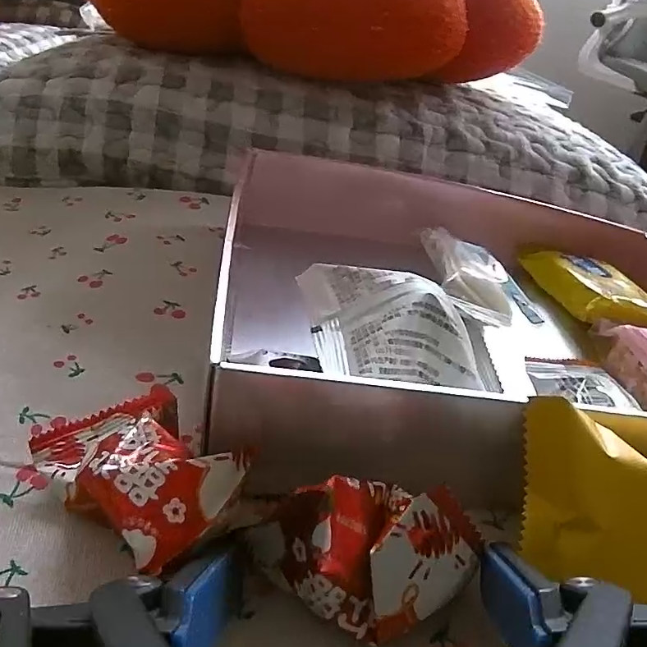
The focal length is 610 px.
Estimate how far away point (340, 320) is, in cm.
20.8
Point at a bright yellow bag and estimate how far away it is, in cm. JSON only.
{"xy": [612, 516], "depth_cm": 15.2}
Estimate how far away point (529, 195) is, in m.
0.383
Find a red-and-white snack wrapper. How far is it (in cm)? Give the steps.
Location: (374, 557)
Edges: (317, 485), (427, 616)
Size in pixels = √((427 - 317)² + (616 - 485)²) = 171 px
Real size ≈ 4.1 cm
Depth = focal length · real size / size in pixels = 610 · 4.1 / 171 = 14.6 cm
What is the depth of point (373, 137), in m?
0.358
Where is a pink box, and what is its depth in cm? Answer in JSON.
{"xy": [296, 212], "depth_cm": 32.3}
